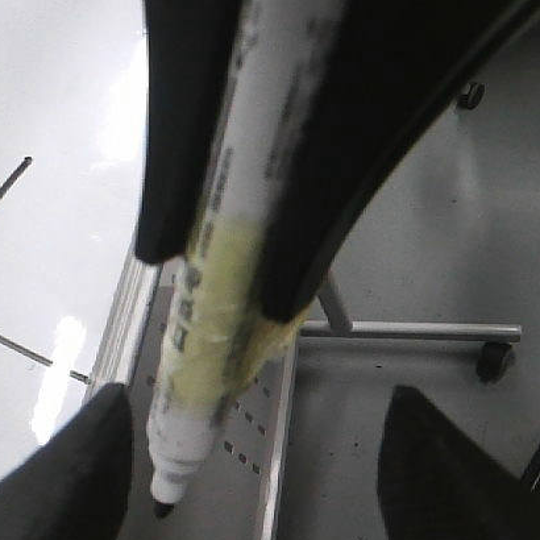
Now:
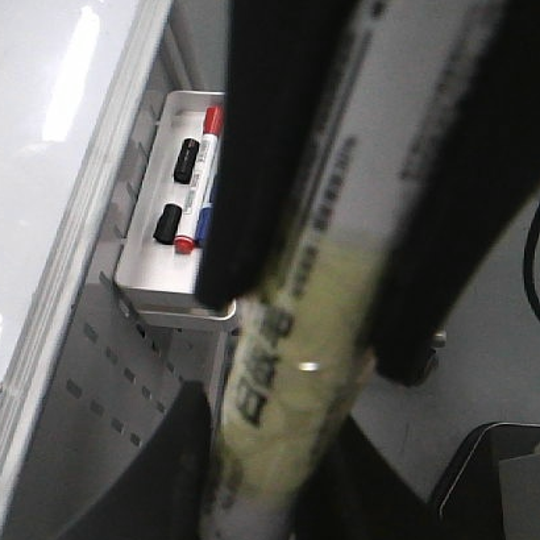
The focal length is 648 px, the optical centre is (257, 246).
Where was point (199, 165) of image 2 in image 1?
hidden
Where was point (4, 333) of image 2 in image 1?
[90, 329]
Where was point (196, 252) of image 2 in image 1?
hidden
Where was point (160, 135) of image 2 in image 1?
hidden
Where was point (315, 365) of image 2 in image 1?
moved
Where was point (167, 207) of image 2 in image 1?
hidden
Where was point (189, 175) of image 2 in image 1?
hidden
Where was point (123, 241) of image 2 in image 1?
hidden
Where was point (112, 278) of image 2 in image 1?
hidden
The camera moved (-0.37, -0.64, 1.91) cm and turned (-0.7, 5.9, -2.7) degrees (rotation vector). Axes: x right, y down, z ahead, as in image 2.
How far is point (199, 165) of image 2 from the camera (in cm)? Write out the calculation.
Match in image 1: hidden, so can't triangulate
Estimated depth ≈ 54.6 cm
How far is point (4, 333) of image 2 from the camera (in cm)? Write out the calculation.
Match in image 1: (90, 329)
Lens distortion: small
With the camera's turn undone = (90, 329) rotated by (0.7, -5.9, 2.7) degrees = (13, 314)
Parallax in y = 314 - 333 = -19 px
Pixels from centre = 314 - 246 = 68 px
Depth = (focal length · move down - pixels from centre · move ahead) / parallax = (648 · (-0.64) - 68 · 1.91) / (-19) = (-414.72 - 129.88) / (-19) = -544.6 / (-19) = 28.7 cm
